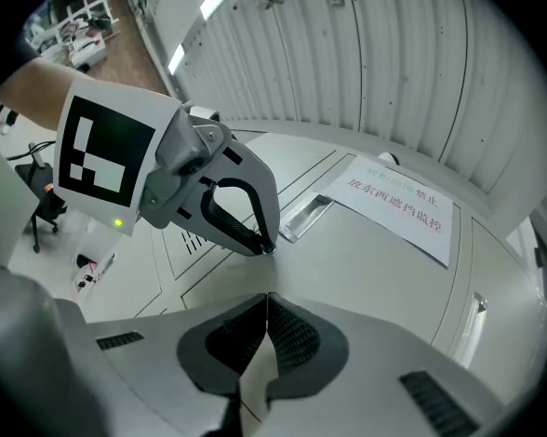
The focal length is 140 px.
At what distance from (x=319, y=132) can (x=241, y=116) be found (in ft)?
5.492

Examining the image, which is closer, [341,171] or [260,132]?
[341,171]

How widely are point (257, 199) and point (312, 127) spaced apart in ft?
5.299

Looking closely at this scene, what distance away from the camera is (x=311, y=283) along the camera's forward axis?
5.89 inches

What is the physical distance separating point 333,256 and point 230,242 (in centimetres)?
12.3

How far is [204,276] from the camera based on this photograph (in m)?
0.180

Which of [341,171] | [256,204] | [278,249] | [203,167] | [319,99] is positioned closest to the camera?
[203,167]

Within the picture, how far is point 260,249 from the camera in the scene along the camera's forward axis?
0.164 m

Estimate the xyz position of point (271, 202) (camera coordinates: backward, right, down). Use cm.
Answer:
(-13.8, -0.2, -1.6)

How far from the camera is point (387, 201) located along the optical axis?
0.194 m

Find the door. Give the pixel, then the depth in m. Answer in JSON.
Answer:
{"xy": [367, 264], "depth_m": 0.146}

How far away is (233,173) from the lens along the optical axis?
11.0 cm

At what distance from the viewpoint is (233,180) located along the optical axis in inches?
4.55

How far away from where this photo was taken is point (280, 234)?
0.198 meters

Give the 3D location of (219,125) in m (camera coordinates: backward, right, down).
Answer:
(-0.083, -0.036, -0.064)

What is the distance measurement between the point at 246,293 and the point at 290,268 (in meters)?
0.062

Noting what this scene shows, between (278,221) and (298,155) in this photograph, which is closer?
(278,221)

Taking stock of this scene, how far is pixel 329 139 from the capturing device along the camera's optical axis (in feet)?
3.859
